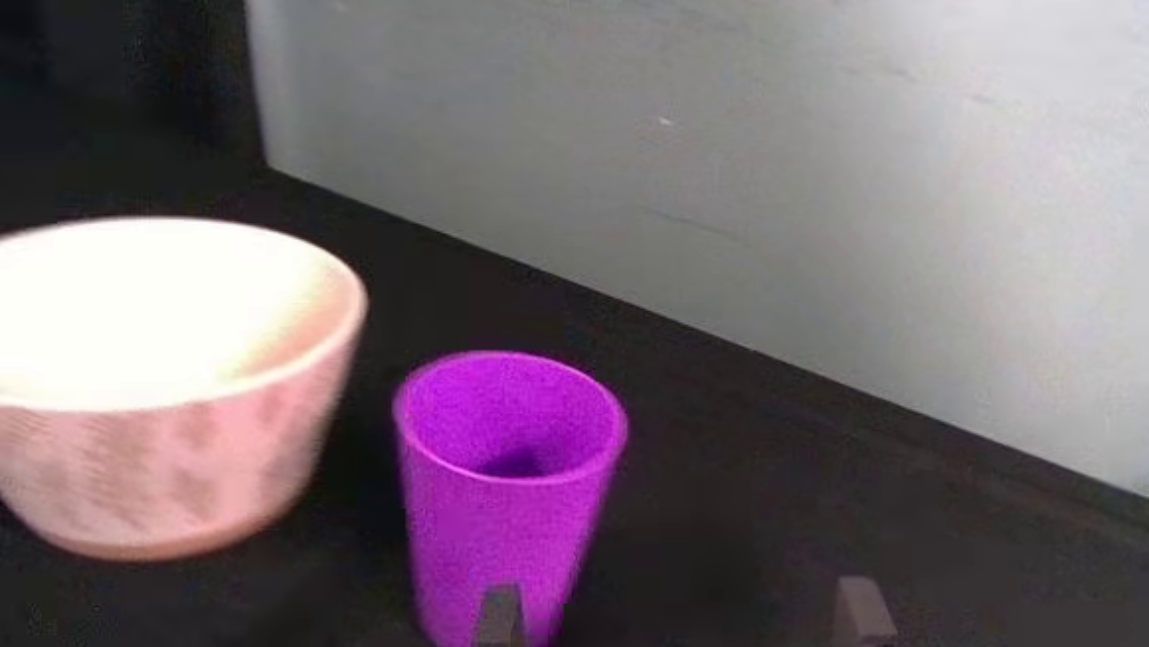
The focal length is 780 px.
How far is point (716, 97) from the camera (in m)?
0.714
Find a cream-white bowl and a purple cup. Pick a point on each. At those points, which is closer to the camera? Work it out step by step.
Cream-white bowl: at (173, 353), depth ≈ 31.6 cm
Purple cup: at (511, 438), depth ≈ 25.9 cm
Compare the depths: 25.9 < 31.6
Answer: purple cup
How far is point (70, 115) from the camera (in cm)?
59.9
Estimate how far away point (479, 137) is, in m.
0.841
